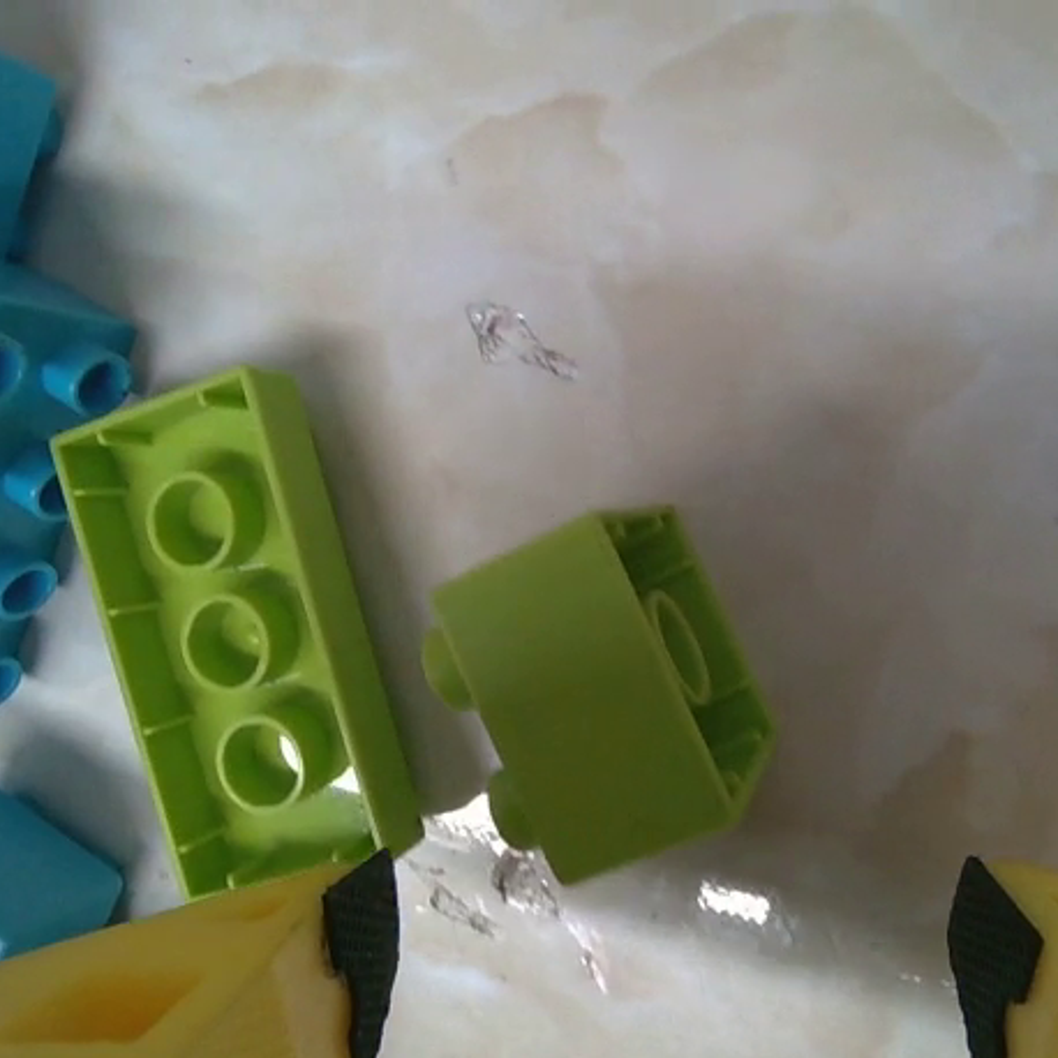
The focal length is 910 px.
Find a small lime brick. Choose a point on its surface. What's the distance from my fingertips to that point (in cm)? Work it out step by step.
Where the fingertips would meet: pixel (671, 907), depth ≈ 9.3 cm
Small lime brick: pixel (608, 694), depth ≈ 8.4 cm
Ahead = object depth - fingertip depth = 8.4 - 9.3 = -0.9 cm
Right of the fingertips ≈ -0.6 cm
Down from the fingertips ≈ -2.3 cm
Total distance = √(ahead² + right² + down²) = √((-0.9)² + (-0.6)² + (-2.3)²) = 2.5 cm
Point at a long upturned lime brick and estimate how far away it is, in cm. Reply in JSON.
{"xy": [225, 634], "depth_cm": 11.8}
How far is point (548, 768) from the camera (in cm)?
8.6
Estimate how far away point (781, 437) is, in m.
0.109
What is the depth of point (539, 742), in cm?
8.5
